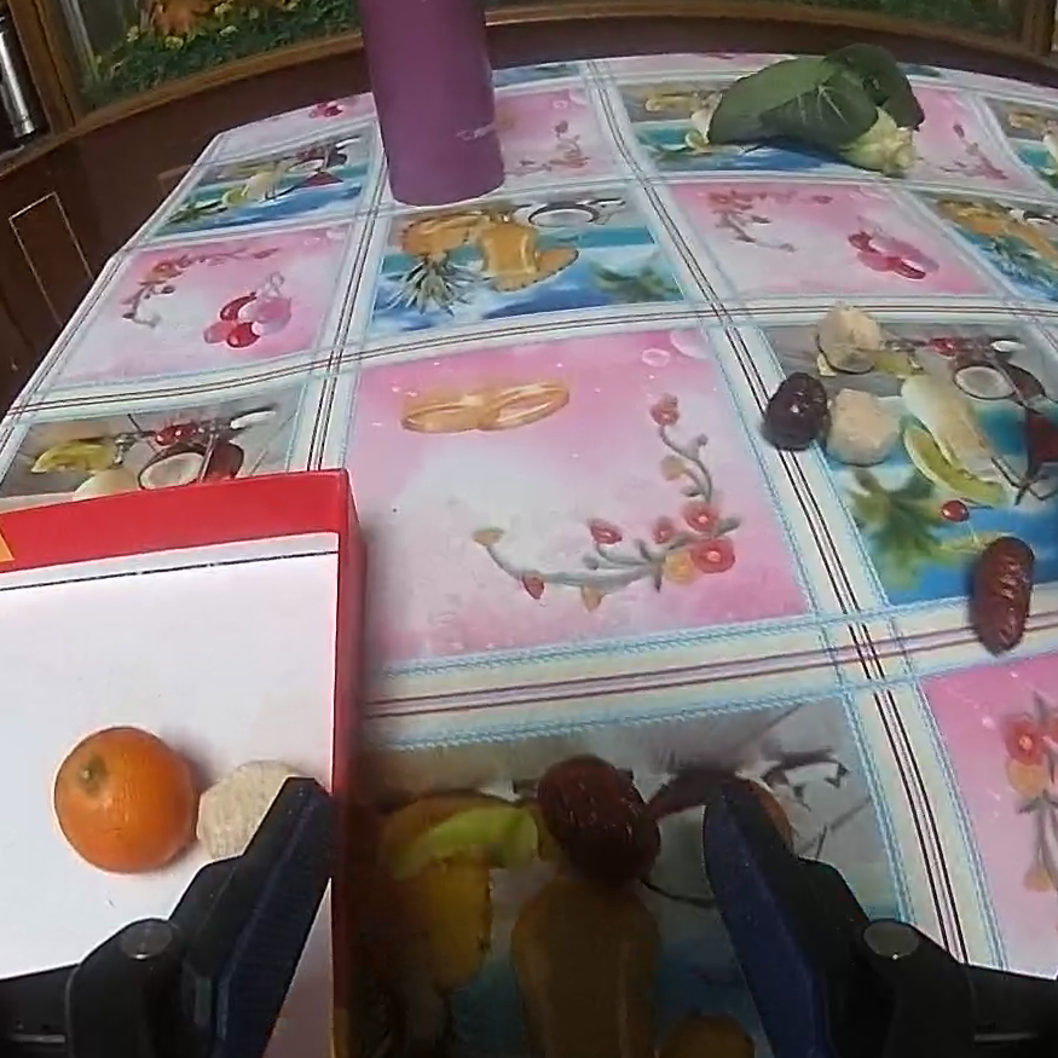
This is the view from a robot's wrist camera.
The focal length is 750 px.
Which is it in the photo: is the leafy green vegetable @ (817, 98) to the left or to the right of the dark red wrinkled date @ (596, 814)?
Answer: right
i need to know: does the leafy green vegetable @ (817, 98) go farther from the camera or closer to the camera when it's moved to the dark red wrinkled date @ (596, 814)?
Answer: closer
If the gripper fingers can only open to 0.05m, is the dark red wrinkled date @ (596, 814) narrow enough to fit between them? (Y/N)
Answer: Y
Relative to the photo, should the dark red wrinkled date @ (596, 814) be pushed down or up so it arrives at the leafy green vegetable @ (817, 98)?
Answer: up
